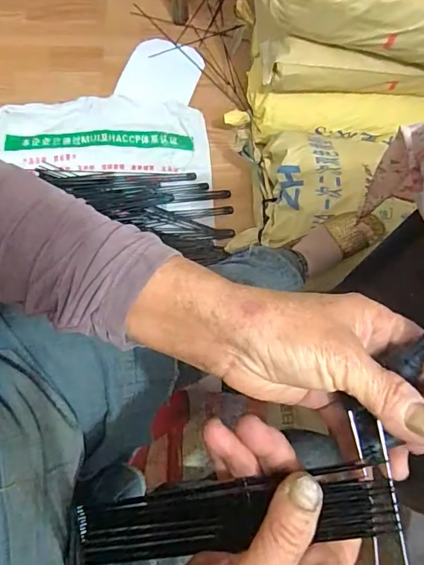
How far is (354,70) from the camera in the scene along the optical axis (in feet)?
3.319

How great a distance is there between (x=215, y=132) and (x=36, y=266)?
3.651ft

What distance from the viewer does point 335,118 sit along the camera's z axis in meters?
1.147

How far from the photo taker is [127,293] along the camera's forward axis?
0.235m

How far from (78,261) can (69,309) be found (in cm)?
2.9

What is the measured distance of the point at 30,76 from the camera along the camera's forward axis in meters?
1.395

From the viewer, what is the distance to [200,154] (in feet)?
4.077

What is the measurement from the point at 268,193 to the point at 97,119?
23.05 inches

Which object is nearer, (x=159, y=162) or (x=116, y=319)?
(x=116, y=319)

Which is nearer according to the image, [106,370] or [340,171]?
[106,370]

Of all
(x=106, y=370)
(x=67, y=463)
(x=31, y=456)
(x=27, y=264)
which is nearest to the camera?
(x=27, y=264)

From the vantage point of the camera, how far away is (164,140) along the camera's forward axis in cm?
124.6

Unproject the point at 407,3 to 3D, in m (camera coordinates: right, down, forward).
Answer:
(0.414, -0.592, 0.849)

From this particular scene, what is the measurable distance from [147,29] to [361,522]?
161.2 cm

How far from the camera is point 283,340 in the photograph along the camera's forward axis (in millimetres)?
211

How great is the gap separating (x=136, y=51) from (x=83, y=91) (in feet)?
0.727

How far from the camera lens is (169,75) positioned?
4.319 feet

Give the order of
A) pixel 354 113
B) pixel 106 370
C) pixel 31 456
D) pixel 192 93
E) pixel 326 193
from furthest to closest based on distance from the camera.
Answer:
pixel 192 93, pixel 354 113, pixel 326 193, pixel 106 370, pixel 31 456

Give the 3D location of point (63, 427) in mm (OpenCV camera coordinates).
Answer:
(-124, 119, 379)

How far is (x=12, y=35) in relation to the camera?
1416 millimetres

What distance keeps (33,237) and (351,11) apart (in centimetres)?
92.3

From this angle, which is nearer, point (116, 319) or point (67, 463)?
point (116, 319)

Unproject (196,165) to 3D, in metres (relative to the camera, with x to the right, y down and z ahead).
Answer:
(-0.043, -0.341, 1.227)
